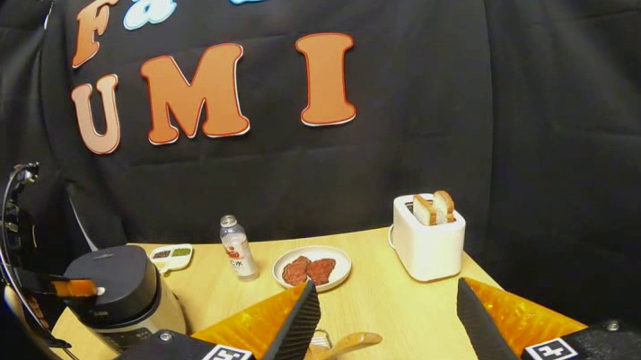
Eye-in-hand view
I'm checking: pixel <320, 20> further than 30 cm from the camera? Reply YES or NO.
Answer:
YES
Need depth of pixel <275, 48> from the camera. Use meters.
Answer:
0.747 m
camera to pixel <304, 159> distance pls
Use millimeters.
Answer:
839 mm
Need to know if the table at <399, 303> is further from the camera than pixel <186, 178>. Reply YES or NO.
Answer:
NO
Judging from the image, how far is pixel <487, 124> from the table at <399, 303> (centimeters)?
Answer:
70.6 cm
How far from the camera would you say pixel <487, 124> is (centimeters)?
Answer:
82.0 cm
